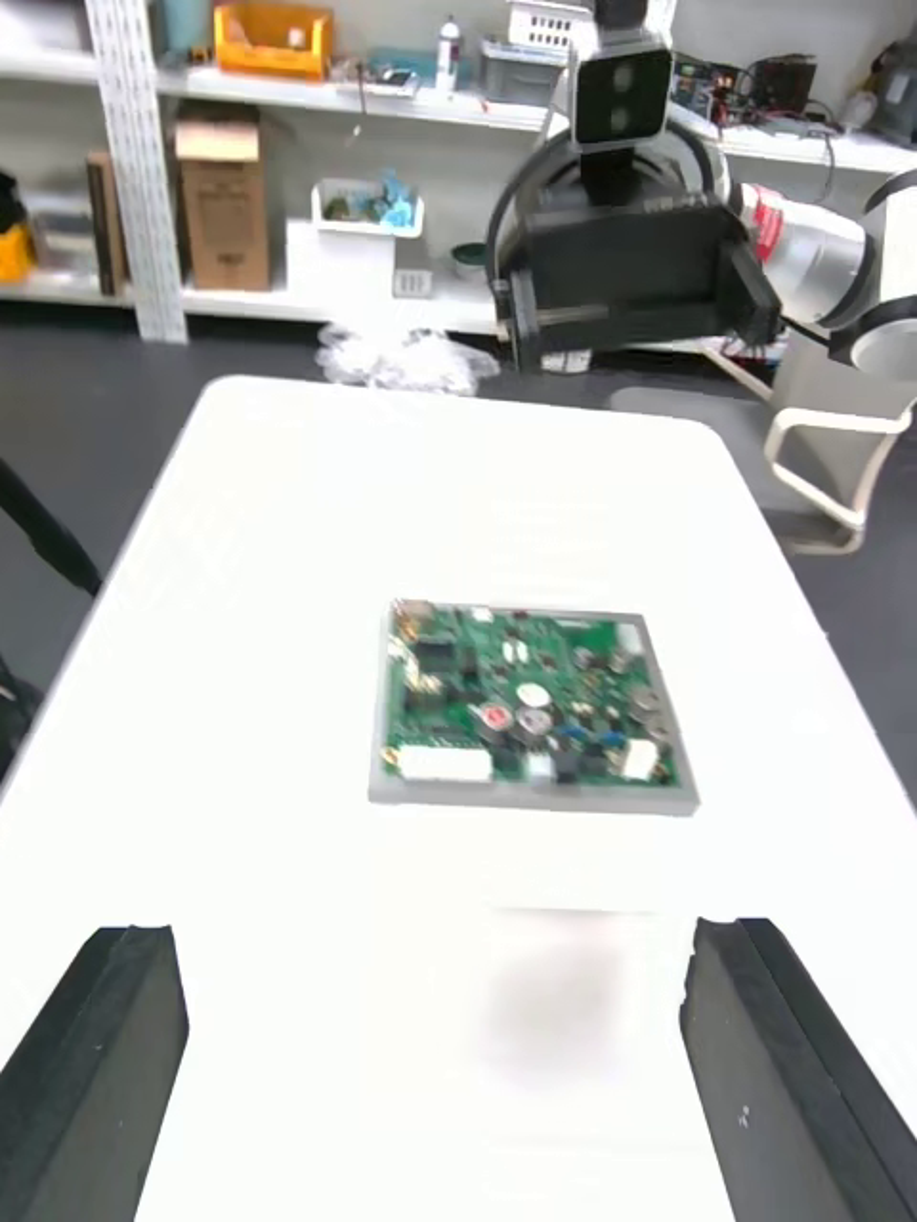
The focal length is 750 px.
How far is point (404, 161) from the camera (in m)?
2.419
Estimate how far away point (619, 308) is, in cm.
36.5
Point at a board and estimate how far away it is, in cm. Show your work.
Location: (463, 707)
Opposite edges: (381, 699), (673, 713)
Apparent size = √((673 − 381)² + (713 − 699)²) = 292 px
Physical size ≈ 18.9 cm
Distance = focal length × physical size / apparent size = 750 × 18.9 / 292 = 48.5 cm
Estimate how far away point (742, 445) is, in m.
1.501
